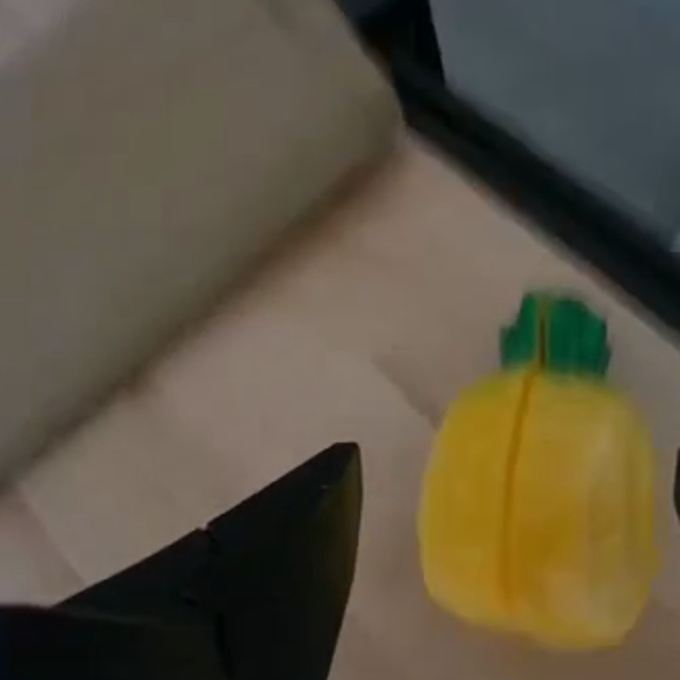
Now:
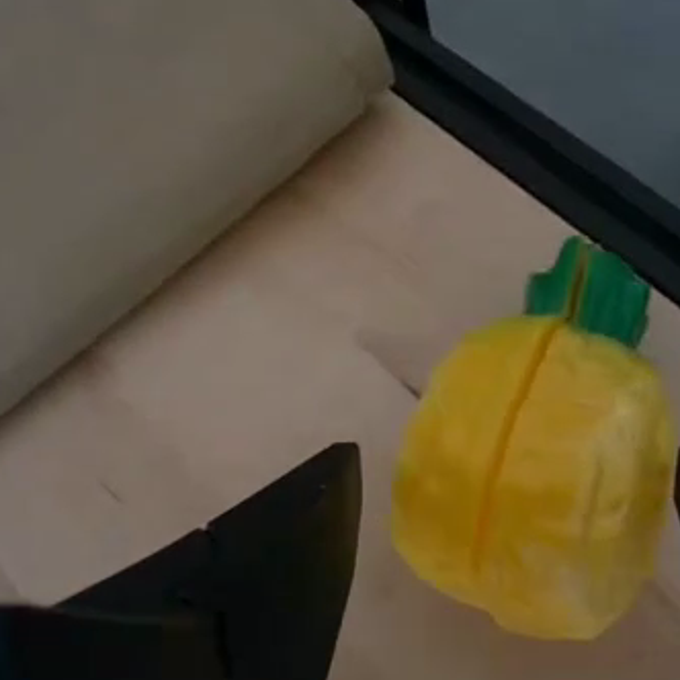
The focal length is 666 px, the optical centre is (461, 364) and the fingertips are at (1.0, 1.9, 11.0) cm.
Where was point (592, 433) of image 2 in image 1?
[582, 464]
